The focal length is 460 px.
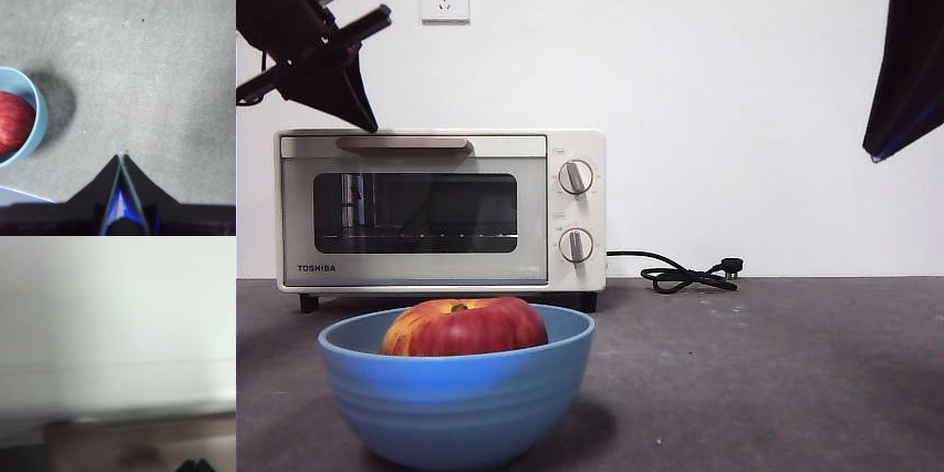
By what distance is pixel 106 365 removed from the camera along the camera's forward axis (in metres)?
0.133

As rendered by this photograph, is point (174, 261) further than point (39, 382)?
Yes

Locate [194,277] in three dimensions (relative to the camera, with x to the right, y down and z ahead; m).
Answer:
(0.025, -0.025, 0.151)

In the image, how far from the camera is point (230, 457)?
141mm

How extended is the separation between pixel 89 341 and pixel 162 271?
35mm

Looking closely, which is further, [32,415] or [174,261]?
[174,261]

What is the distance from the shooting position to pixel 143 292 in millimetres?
145

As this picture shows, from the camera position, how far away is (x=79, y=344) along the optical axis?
0.134m

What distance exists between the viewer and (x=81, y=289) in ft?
0.462

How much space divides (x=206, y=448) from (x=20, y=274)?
0.247ft

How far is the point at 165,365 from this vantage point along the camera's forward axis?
13.7 centimetres

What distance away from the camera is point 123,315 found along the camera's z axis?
5.51 inches

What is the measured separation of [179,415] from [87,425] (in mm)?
29

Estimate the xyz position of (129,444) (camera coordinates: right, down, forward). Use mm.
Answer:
(3, 27, 136)

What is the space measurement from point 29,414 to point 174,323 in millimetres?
51

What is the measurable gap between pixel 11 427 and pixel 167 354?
0.050 meters

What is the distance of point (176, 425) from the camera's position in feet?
0.471

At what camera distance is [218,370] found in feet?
0.458

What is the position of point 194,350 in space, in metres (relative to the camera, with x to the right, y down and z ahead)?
(0.024, -0.001, 0.141)

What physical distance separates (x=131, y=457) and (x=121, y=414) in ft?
0.042
